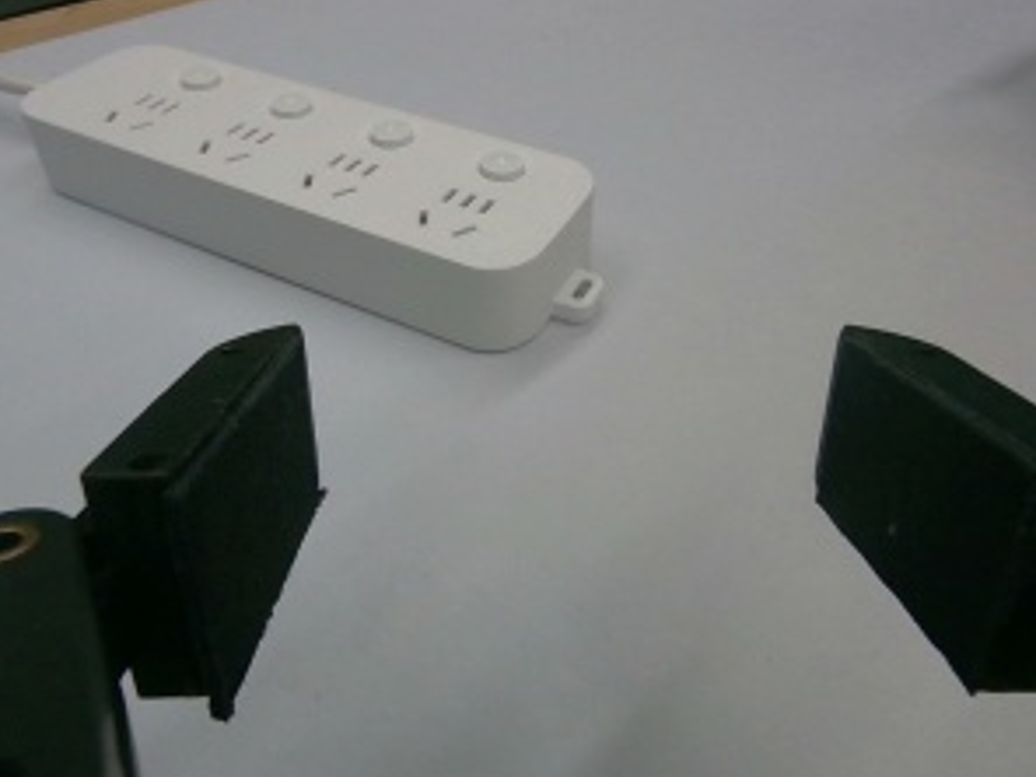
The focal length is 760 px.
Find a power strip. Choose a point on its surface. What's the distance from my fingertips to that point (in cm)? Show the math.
Where the fingertips would meet: at (586, 423), depth ≈ 11.2 cm
Power strip: at (421, 218), depth ≈ 22.7 cm
Forward = object depth − fingertip depth = 22.7 − 11.2 = 11.5 cm
Right of the fingertips ≈ -3.9 cm
Down from the fingertips ≈ -5.9 cm
Total distance = √(forward² + right² + down²) = √(11.5² + (-3.9)² + (-5.9)²) = 13.5 cm
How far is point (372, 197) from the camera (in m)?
0.234
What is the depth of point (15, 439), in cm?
20.6
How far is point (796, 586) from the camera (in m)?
0.181
